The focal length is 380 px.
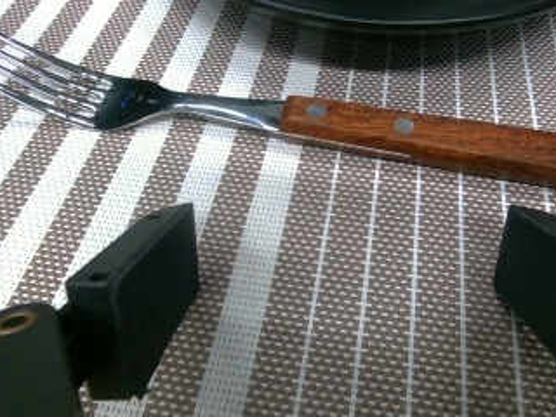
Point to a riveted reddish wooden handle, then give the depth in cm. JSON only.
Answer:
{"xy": [306, 119], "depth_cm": 11.4}

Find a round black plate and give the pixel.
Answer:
[402,9]

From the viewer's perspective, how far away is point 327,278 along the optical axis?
0.331 ft

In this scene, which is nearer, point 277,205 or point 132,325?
point 132,325

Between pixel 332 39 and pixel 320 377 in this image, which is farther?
pixel 332 39

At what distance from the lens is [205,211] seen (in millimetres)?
114

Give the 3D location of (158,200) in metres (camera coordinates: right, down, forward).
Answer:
(-0.036, -0.002, 0.117)

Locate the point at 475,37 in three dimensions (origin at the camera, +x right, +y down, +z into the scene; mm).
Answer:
(77, -67, 141)

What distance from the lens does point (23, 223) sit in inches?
4.62

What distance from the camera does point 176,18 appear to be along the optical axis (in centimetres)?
15.9

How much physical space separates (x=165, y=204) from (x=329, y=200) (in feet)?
0.161

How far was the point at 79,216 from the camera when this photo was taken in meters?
0.117

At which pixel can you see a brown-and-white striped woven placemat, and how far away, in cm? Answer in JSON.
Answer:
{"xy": [358, 287], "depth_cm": 9.9}

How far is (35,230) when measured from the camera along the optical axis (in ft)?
0.381

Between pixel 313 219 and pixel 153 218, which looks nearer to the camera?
pixel 153 218

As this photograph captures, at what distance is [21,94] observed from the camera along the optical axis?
141mm

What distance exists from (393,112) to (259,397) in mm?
86

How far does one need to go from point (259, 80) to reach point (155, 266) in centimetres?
8.9

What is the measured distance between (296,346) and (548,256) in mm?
59

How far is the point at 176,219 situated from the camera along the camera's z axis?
3.22 inches
